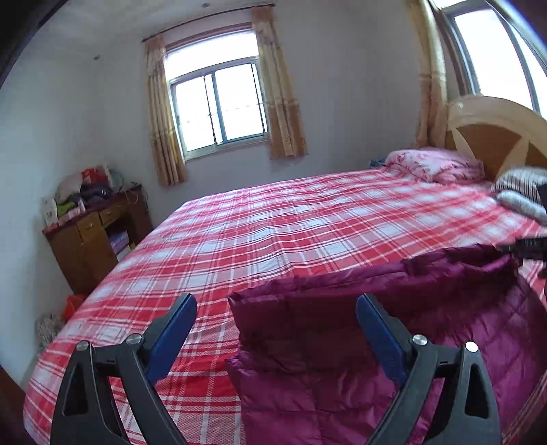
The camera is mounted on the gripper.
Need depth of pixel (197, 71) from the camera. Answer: 1.67 meters.
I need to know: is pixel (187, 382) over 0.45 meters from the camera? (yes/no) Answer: No.
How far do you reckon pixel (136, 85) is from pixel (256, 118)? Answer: 1.57 meters.
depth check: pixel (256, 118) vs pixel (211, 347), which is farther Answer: Pixel (256, 118).
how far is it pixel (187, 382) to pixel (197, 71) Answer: 2.59 meters.
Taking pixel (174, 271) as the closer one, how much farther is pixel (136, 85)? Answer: 1.08 meters.
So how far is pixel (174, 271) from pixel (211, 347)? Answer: 0.29 meters.
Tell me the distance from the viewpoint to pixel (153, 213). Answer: 2.19 meters.
